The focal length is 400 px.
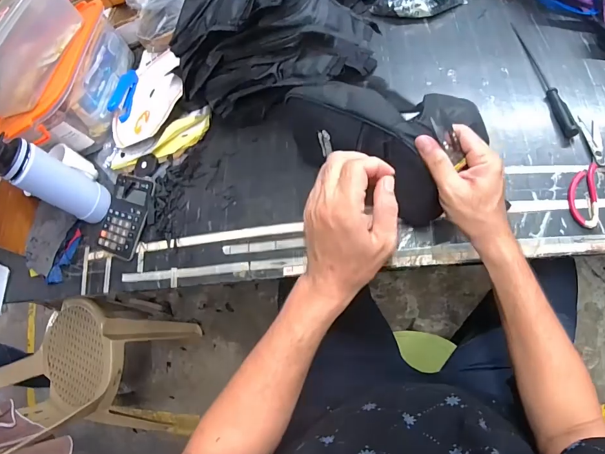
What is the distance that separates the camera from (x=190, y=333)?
1.43 meters

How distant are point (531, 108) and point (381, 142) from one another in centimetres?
31.7

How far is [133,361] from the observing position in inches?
60.81

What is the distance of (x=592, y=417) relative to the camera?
29.5cm

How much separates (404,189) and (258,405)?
13.24 inches

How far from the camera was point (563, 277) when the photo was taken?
0.56m

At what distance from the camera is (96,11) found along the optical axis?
69.1 centimetres

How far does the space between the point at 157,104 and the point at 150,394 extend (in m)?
1.22

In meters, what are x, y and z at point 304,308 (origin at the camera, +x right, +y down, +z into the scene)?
(0.001, 0.079, 0.386)

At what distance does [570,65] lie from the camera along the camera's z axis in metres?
0.55

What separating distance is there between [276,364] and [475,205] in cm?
25.5

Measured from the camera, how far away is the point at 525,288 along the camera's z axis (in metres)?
0.36

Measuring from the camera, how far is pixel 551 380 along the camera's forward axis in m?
0.33

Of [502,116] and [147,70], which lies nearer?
[502,116]

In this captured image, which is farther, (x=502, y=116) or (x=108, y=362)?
(x=108, y=362)

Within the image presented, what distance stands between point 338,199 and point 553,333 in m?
0.26

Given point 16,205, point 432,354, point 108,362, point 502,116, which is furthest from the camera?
point 108,362

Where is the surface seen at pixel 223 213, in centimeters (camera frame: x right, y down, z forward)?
(-12.7, -2.4, 63.4)

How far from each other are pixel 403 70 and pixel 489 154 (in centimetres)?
33.2

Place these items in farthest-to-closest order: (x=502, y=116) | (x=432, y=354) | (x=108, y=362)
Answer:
(x=108, y=362), (x=432, y=354), (x=502, y=116)

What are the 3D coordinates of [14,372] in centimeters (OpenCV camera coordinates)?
(-108.9, 47.0, 110.8)

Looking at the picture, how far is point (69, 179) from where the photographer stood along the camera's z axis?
64.1 cm
